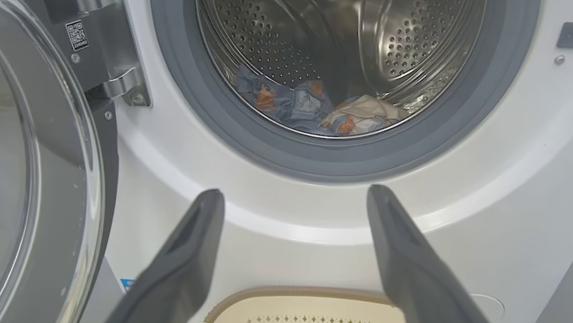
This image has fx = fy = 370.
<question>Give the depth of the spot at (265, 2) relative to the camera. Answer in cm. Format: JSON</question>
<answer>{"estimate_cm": 63.4}</answer>
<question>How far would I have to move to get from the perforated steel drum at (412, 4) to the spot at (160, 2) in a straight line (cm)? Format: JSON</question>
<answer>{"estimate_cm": 46.8}</answer>
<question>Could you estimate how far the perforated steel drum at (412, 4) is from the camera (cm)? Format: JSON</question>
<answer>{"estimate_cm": 61.6}</answer>
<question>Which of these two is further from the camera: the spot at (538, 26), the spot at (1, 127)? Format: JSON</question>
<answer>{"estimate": "spot at (538, 26)"}</answer>
